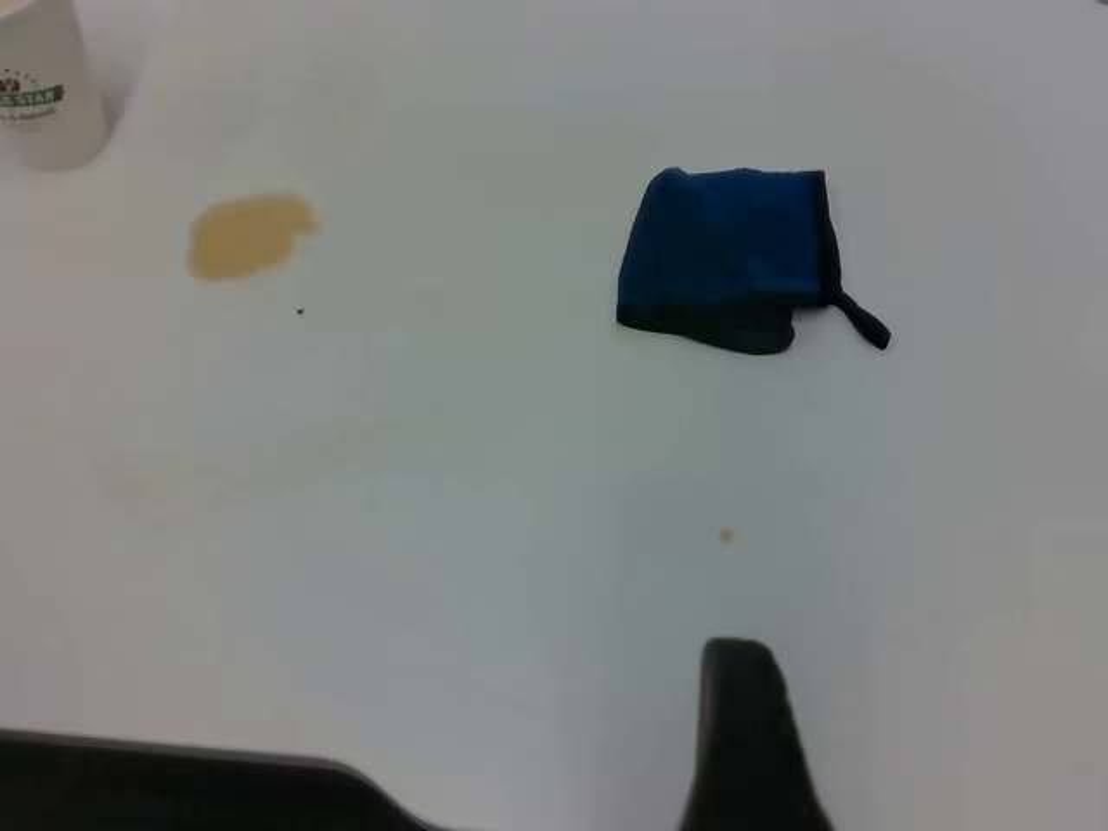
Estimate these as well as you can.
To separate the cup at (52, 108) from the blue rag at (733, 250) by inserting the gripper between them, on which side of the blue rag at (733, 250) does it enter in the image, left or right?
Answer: left
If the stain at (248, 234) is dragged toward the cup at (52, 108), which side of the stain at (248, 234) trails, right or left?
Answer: right
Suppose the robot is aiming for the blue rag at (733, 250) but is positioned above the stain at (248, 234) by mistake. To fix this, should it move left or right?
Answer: right
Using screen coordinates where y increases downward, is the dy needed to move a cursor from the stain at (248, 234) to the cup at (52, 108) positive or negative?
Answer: negative
